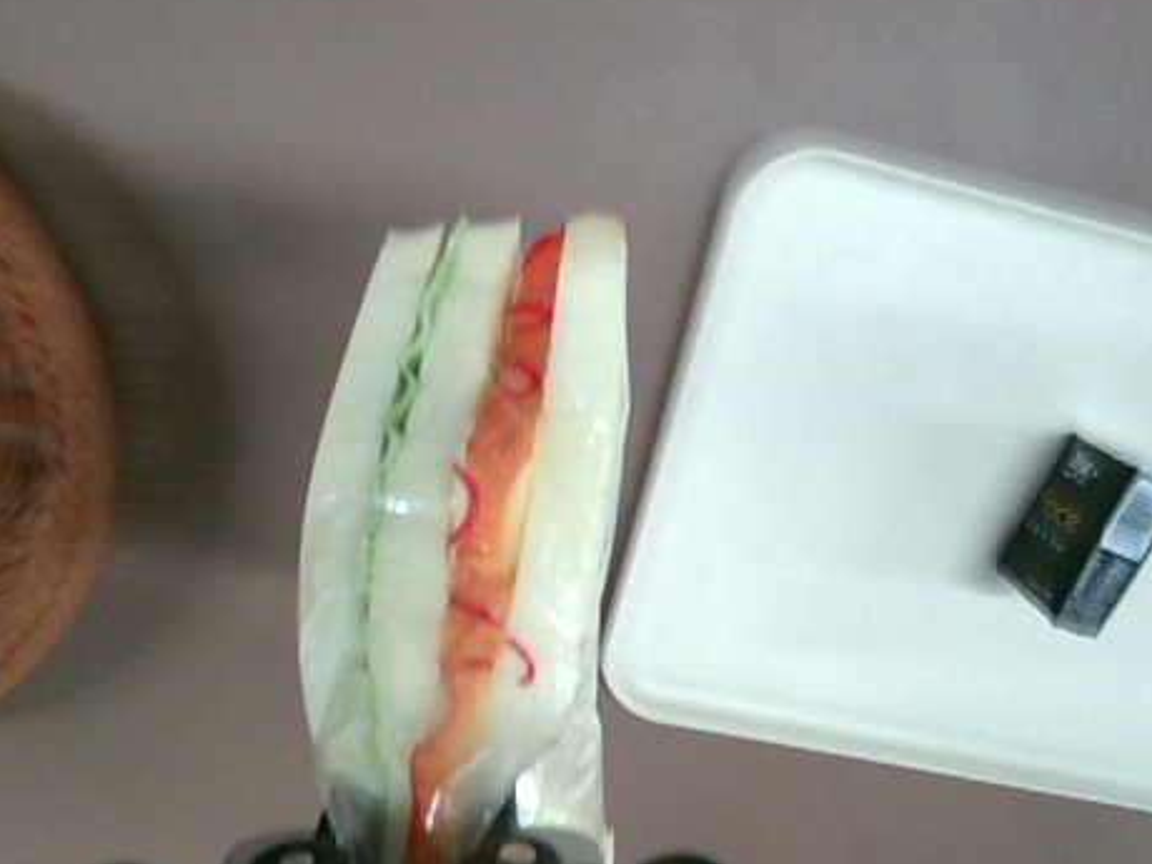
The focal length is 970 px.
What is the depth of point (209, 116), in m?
0.380
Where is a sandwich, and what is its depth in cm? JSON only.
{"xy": [472, 554], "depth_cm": 14.5}
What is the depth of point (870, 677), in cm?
46.3
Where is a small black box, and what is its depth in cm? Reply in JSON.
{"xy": [1093, 534], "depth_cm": 39.9}
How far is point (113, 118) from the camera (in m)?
0.379
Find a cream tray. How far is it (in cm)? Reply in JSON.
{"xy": [882, 454], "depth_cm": 43.1}
